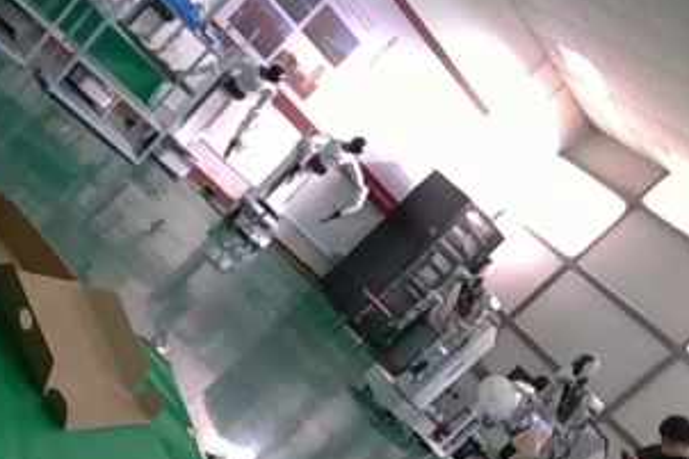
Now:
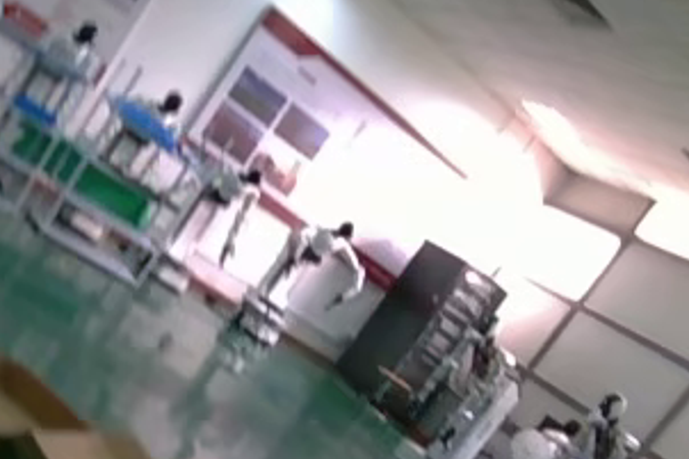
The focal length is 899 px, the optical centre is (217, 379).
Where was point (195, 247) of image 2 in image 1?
[201, 136]
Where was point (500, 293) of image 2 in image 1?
[498, 237]
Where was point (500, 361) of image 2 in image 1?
[485, 304]
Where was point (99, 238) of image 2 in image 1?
[106, 108]
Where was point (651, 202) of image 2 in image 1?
[665, 172]
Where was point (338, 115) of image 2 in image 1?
[371, 25]
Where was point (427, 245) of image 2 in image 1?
[435, 175]
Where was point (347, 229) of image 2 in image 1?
[358, 144]
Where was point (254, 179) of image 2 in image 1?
[274, 75]
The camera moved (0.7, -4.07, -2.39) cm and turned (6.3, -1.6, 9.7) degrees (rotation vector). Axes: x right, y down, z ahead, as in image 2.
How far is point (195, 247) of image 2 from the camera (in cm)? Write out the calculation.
Match in image 1: (201, 136)
Lens distortion: small
Corrected for the turn = (201, 136) rotated by (-6.3, 1.6, -9.7) degrees = (195, 243)
Shift in y = 243 - 247 = -4 px, too small to triangulate
Depth ~ 831.6 cm
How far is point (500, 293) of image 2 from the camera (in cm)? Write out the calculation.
Match in image 1: (498, 237)
Lens distortion: small
Corrected for the turn = (498, 237) rotated by (-6.3, 1.6, -9.7) degrees = (502, 289)
Shift in y = 289 - 293 = -4 px, too small to triangulate
Depth ~ 820.6 cm
